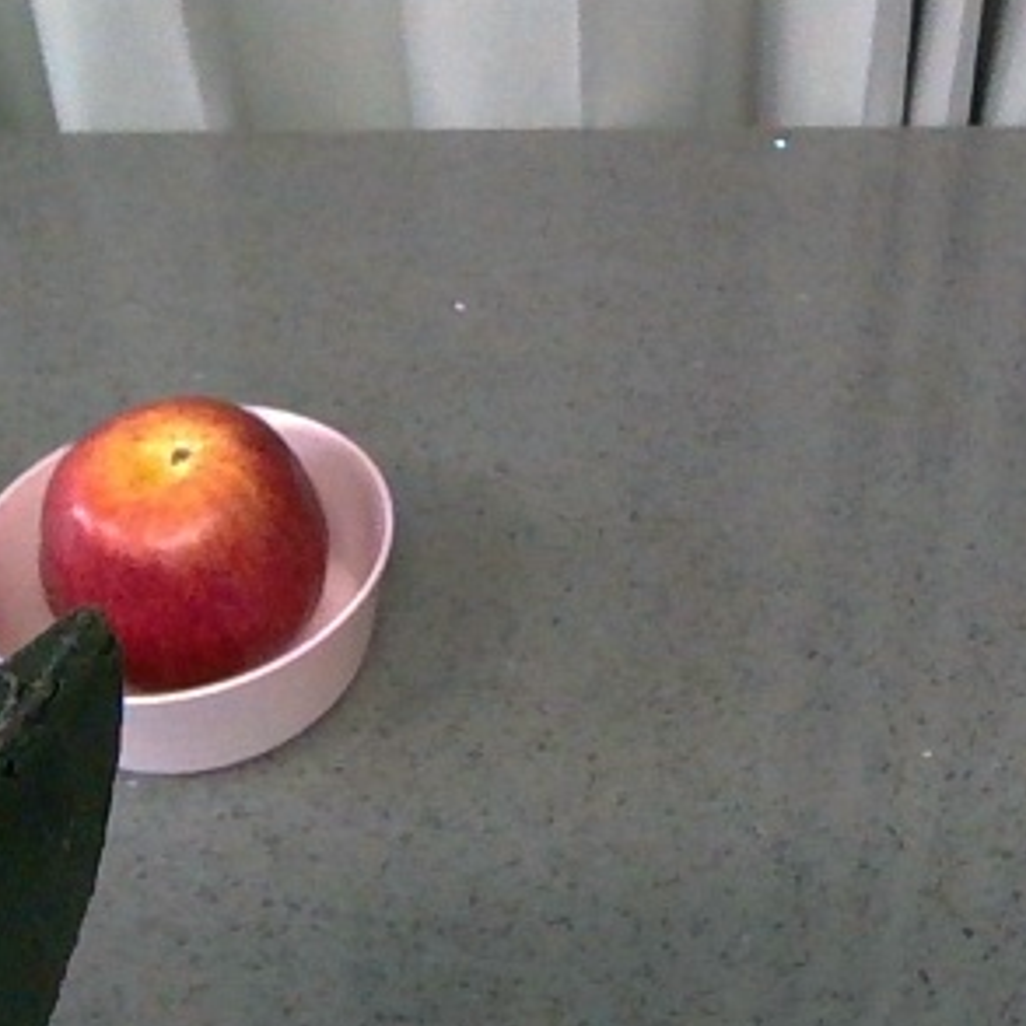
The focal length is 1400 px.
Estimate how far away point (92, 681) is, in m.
0.09
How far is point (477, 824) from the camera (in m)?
0.36
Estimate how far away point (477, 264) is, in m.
0.60
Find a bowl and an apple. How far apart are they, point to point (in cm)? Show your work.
Bowl: pixel (218, 723), depth ≈ 35.4 cm
Apple: pixel (180, 527), depth ≈ 35.5 cm
Gap across the image ≈ 5.1 cm
Depth gap = 35.5 − 35.4 = 0.1 cm
Distance = √(gap across the image² + depth gap²) = √(5.1² + 0.1²) = 5.1 cm
